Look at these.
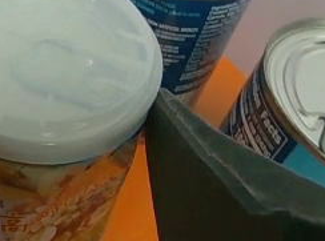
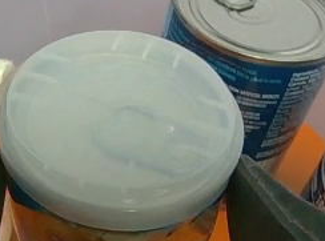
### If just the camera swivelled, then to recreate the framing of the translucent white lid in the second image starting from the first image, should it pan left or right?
Left.

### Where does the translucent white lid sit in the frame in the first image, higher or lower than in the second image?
Higher.

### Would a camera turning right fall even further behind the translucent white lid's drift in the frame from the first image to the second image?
No.

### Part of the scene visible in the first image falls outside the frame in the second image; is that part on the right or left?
Right.

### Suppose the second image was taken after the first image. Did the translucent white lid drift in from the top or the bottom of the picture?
The top.

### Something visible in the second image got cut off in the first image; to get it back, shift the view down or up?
Up.

